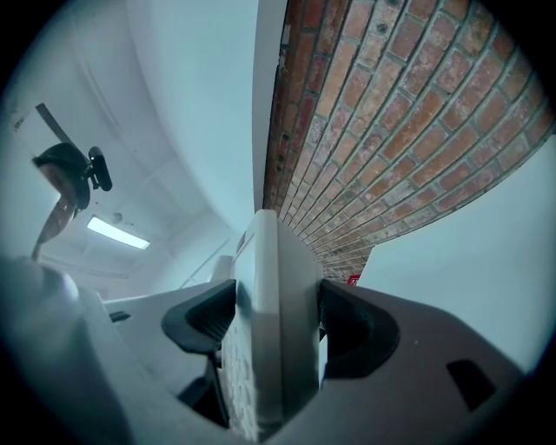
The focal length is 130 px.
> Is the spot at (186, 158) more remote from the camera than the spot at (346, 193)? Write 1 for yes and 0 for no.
1
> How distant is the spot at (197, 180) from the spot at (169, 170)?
about 1.7 feet
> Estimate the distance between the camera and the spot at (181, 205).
about 7.4 feet
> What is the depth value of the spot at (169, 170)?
about 5.3 feet
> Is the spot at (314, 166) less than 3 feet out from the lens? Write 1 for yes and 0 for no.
1
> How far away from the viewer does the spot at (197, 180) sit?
about 5.6 feet
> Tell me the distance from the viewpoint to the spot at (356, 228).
about 1.9 feet
